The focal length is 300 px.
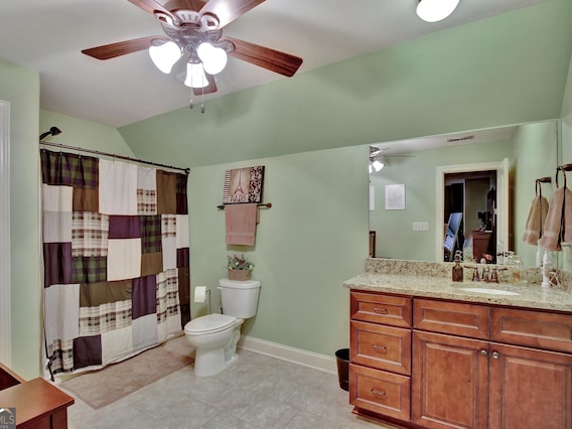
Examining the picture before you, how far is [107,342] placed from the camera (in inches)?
104

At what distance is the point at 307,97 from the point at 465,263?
1.67m

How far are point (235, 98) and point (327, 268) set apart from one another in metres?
1.68

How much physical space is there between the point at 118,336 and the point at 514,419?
9.63 feet

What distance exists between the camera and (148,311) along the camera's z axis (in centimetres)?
300

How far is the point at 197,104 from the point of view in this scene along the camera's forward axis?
9.11ft

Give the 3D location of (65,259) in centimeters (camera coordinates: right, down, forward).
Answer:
(-183, 37, 243)

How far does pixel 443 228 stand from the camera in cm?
227

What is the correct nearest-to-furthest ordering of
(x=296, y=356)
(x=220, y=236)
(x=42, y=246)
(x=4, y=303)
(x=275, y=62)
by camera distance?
(x=275, y=62) < (x=4, y=303) < (x=42, y=246) < (x=296, y=356) < (x=220, y=236)

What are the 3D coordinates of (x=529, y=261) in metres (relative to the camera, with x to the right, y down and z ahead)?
(1.58, 0.30, 2.03)

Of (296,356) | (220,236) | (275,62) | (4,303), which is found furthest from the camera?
(220,236)

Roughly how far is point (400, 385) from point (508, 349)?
615 mm

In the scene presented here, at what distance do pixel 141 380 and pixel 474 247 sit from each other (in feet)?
9.08

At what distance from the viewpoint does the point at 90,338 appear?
2542 millimetres

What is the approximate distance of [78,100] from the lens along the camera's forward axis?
103 inches

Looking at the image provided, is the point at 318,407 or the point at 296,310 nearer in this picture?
the point at 318,407

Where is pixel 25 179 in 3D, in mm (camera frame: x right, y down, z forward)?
(-1839, -246, 2056)

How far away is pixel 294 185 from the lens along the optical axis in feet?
9.31

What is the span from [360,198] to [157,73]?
1855 millimetres

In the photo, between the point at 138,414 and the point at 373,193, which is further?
the point at 373,193

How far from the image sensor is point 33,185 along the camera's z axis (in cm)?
210

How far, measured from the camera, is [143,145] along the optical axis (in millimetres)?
3473

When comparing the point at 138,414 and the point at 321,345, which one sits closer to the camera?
the point at 138,414
